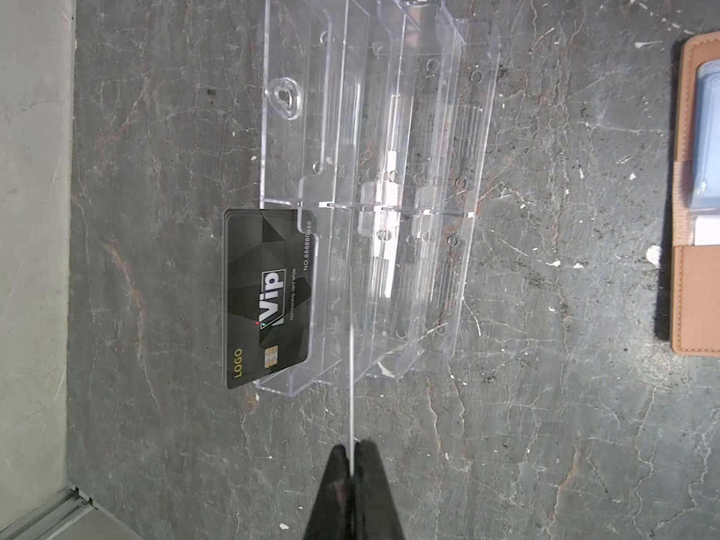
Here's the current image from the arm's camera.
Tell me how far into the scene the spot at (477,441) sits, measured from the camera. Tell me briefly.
Its depth is about 26.1 centimeters.
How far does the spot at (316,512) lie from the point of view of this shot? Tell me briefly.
About 6.9 centimeters from the camera.
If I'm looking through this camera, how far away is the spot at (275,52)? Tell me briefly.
That's 16.7 centimeters.
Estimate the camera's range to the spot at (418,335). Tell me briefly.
Roughly 26.2 centimeters from the viewpoint.
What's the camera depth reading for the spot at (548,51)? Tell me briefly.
Close to 20.6 centimeters.
